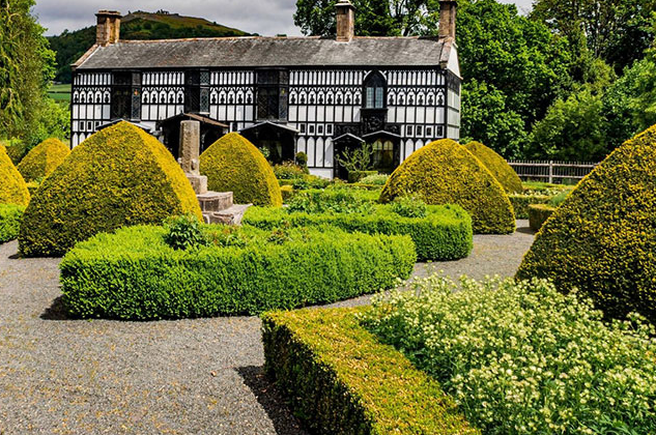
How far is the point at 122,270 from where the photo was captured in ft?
24.2

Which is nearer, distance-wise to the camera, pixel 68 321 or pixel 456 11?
pixel 68 321

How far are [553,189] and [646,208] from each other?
19.8 metres

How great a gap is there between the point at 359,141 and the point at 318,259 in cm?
2516

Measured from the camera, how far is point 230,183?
17357 mm

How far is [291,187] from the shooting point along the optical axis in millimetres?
22226

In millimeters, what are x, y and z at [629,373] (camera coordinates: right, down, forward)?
(1857, 962, 4152)

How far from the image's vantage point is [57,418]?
483cm

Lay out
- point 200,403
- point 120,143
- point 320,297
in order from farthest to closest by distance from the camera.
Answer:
point 120,143 → point 320,297 → point 200,403

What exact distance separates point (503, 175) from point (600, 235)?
15.5 metres

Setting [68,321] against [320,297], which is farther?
[320,297]

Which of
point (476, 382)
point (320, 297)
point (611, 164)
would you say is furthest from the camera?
point (320, 297)

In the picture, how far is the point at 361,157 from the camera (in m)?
30.3

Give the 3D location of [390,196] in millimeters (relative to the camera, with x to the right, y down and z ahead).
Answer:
(1516, -544, 15660)

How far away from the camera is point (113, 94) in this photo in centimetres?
3421

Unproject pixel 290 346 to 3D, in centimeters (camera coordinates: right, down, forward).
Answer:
(-33, 112, 541)

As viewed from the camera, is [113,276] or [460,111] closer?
[113,276]

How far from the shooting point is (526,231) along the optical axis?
723 inches

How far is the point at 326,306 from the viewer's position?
874 centimetres

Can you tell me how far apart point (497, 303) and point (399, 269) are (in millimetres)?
4206

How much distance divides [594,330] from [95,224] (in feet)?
26.8

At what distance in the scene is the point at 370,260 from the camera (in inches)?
371

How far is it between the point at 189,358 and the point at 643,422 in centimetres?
404
